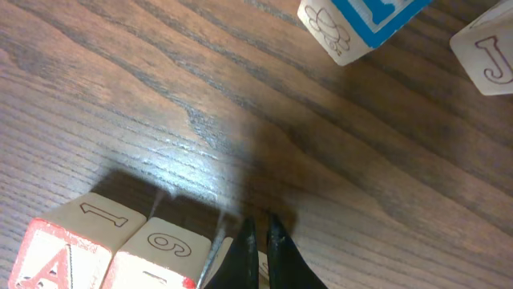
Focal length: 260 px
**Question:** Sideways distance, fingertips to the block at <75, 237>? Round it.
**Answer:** Left: 6 cm

